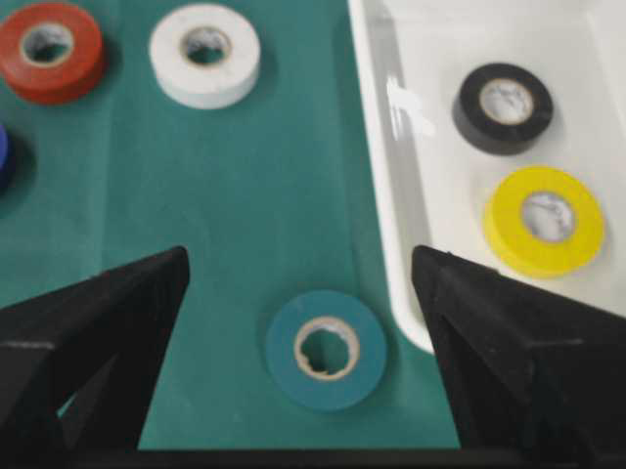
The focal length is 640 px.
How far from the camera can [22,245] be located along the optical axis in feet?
1.288

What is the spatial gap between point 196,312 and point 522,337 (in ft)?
1.023

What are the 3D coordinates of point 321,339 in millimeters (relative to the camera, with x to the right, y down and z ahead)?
(8, 58, 383)

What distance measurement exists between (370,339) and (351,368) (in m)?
0.021

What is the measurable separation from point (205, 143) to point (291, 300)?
0.130 metres

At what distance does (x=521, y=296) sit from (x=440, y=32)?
413 millimetres

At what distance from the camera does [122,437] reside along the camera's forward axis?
120 millimetres

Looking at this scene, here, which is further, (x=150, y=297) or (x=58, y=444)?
(x=150, y=297)

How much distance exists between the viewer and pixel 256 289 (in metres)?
0.395

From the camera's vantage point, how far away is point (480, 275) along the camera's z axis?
12.5cm

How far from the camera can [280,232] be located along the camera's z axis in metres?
0.411

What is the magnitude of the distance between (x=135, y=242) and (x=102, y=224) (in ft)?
0.082

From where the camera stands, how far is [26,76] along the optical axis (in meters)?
0.419

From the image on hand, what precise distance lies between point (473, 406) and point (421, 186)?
322mm

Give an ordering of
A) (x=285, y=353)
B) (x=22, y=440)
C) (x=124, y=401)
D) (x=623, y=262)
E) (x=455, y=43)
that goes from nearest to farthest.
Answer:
(x=22, y=440), (x=124, y=401), (x=285, y=353), (x=623, y=262), (x=455, y=43)

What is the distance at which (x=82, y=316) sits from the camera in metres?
0.103

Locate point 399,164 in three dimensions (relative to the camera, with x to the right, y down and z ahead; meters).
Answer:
(0.062, -0.054, 0.436)

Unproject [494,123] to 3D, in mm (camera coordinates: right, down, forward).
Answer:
(126, -82, 431)

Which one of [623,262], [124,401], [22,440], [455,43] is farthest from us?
[455,43]

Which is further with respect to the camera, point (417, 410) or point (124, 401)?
point (417, 410)

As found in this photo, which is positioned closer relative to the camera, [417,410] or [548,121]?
[417,410]

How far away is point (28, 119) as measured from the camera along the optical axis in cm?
42.6

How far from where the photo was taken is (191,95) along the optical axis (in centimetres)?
43.1
